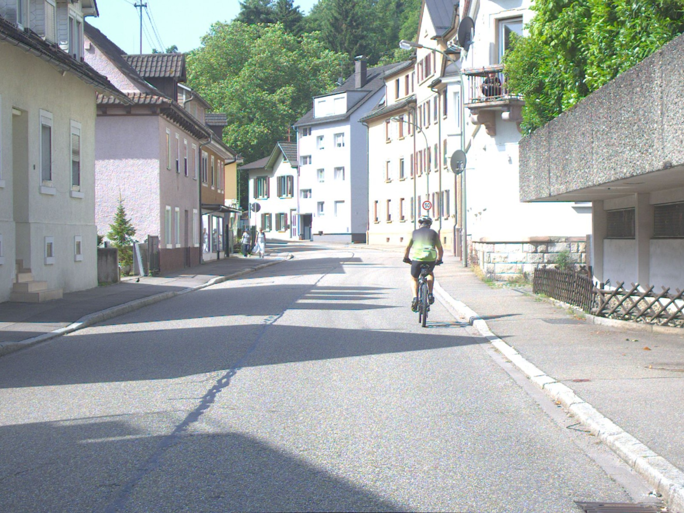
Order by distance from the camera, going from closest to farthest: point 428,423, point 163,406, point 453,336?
point 428,423 < point 163,406 < point 453,336

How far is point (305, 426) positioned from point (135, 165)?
38299 mm

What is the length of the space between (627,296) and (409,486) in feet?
63.0

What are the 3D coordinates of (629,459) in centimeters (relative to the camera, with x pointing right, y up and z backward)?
(194, -136, -988)

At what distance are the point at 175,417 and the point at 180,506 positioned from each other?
12.9 feet

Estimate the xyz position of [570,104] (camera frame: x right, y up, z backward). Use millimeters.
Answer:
(4033, 2656, -25807)

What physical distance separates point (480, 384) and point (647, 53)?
20.6ft

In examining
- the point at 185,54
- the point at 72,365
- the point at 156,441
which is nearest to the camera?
the point at 156,441

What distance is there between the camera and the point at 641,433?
1061 centimetres

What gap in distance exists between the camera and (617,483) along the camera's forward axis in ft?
29.2

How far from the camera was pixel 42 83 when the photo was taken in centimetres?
3124

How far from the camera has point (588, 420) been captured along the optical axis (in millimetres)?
11938

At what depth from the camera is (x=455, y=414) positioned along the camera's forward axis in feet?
40.3

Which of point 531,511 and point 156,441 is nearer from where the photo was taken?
point 531,511

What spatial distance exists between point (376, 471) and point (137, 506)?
6.12ft

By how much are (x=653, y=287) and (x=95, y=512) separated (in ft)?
62.7

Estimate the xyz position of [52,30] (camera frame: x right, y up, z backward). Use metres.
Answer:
(-6.35, 4.91, -32.17)

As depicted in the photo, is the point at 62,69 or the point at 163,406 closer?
the point at 163,406

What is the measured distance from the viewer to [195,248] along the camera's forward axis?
54.6 m

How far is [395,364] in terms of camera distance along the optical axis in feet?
55.0

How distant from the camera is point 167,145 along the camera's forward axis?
4874 centimetres

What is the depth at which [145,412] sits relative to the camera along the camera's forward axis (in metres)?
12.3

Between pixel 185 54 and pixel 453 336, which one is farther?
pixel 185 54
